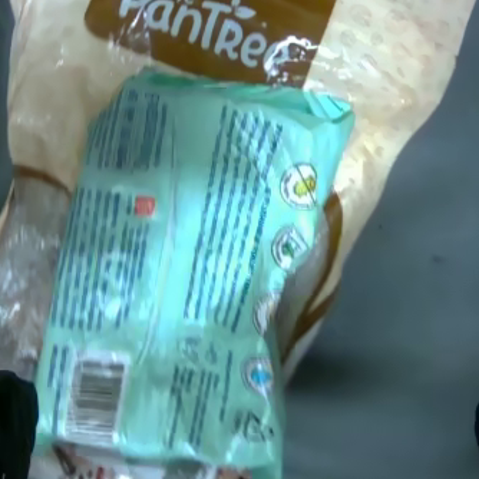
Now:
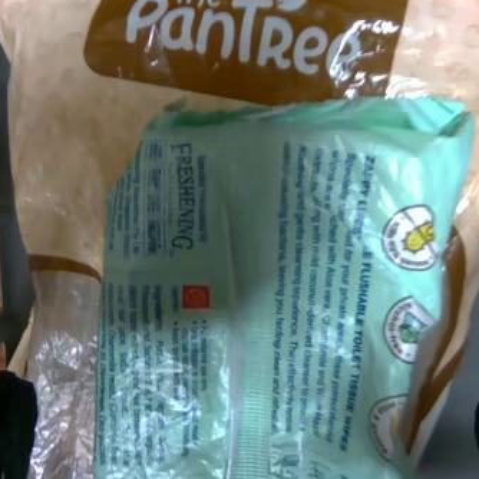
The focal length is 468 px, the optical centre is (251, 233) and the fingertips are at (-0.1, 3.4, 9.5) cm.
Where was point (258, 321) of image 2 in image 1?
[186, 230]
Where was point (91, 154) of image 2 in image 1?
[77, 94]
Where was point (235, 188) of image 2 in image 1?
[185, 131]
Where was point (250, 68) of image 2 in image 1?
[208, 53]
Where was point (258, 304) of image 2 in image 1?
[188, 218]
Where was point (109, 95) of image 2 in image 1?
[99, 52]
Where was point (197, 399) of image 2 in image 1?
[132, 284]
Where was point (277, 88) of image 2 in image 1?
[225, 71]
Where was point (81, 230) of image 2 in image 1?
[58, 151]
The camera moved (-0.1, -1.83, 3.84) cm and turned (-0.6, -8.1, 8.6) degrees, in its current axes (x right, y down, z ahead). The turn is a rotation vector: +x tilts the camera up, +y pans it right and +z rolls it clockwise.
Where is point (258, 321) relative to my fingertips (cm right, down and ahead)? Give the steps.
In image 1: (186, 230)
Lens distortion: small
Without the rotation = (186, 230) rotated by (0.6, 8.1, -8.6) degrees = (252, 230)
Disparity in y = 230 − 321 = -91 px
Pixels from centre = 230 − 233 = -3 px
Depth = (focal length × move down − pixels from centre × move ahead) / disparity = (468 × (-1.83) − (-3) × 3.84) / (-91) = (-856.44 − (-11.52)) / (-91) = -844.92 / (-91) = 9.3 cm
Right of the camera = (x − centre x) × depth / focal length = (258 − 251) × 9.3 / 468 = 0.1 cm
Down from the camera = (y − centre y) × depth / focal length = (321 − 233) × 9.3 / 468 = 1.7 cm
From the fingertips = (right, down, depth) − fingertips = (0.1, 1.7, 9.3) − (-0.1, 3.4, 9.5) = (0.2, -1.7, -0.2) cm
Between the fingers? maybe
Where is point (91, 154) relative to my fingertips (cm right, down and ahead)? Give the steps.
In image 1: (77, 94)
Lens distortion: small
Without the rotation = (77, 94) rotated by (0.6, 8.1, -8.6) degrees = (130, 117)
Disparity in x = 130 − 91 = 39 px
Pixels from centre = 130 − 251 = -121 px
Depth = (focal length × move right − pixels from centre × move ahead) / disparity = (468 × (-0.1) − (-121) × 3.84) / 39 = (-46.8 − (-464.64)) / 39 = 417.84 / 39 = 10.7 cm
Right of the camera = (x − centre x) × depth / focal length = (91 − 251) × 10.7 / 468 = -3.7 cm
Down from the camera = (y − centre y) × depth / focal length = (154 − 233) × 10.7 / 468 = -1.8 cm
From the fingertips = (right, down, depth) − fingertips = (-3.7, -1.8, 10.7) − (-0.1, 3.4, 9.5) = (-3.6, -5.2, 1.2) cm
Between the fingers? no
